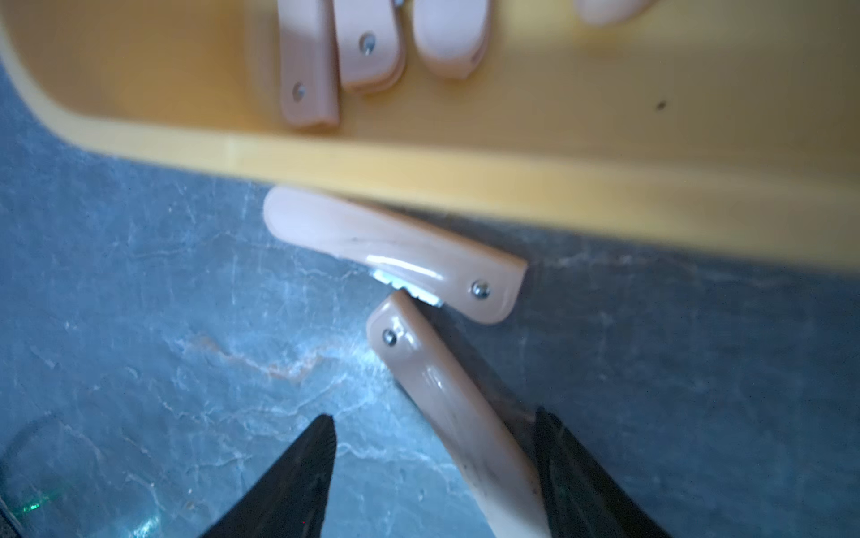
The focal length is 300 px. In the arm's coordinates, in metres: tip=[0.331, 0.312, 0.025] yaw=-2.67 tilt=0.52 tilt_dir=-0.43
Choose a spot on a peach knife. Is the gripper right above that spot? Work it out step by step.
Peach knife: at (419, 363)
Spot straight below the gripper: (440, 421)
Error right in the image ≈ -0.007 m
Error up in the image ≈ 0.018 m
Image right, in the arm's axes = (cos(yaw), sin(yaw)) = (cos(-2.67), sin(-2.67)) = (-0.891, -0.454)
Image up, in the arm's axes = (-sin(yaw), cos(yaw)) = (0.454, -0.891)
Move = error right × image right + error up × image up = -0.007 × (-0.891, -0.454) + 0.018 × (0.454, -0.891) = (0.014, -0.013) m
New position = tip + move = (0.331, 0.312) + (0.014, -0.013) = (0.345, 0.299) m
Length of the move = √(0.014² + (-0.013)²) = 0.019 m
Lined up (within 0.02 m)? 0.019 < 0.02, so yes
